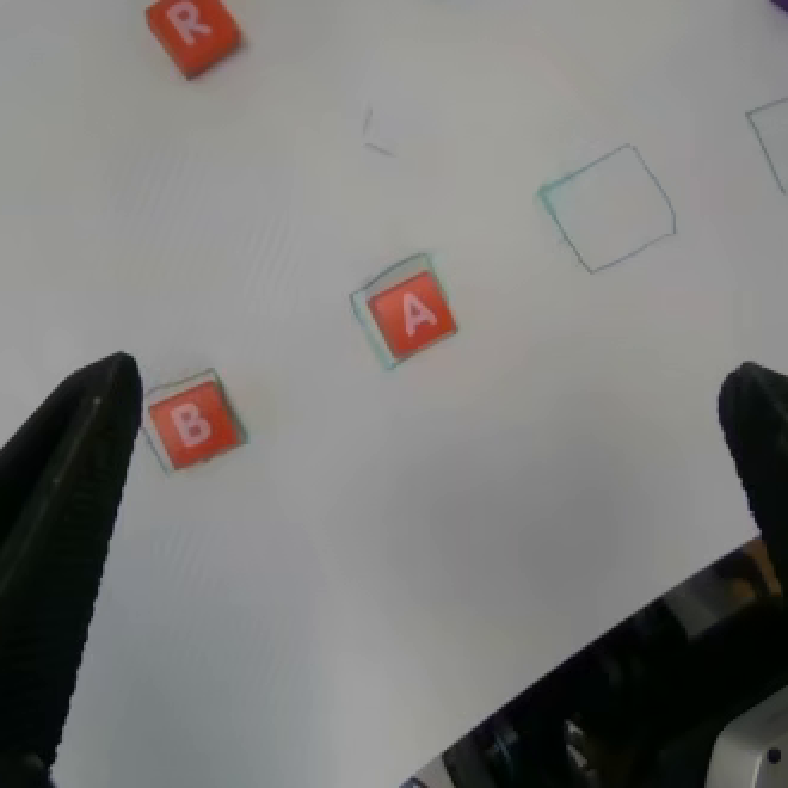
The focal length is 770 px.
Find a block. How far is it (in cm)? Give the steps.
Pixel: (192, 426)
Edge pixels: (151, 438), (227, 404)
Apparent span = √((227 − 151)² + (438 − 404)²) = 83 px
Actual span ≈ 3.5 cm
Depth = focal length × actual span / apparent span = 770 × 3.5 / 83 = 32.5 cm
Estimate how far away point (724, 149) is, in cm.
39.2
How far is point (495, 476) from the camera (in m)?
0.370
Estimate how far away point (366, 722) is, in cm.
35.8
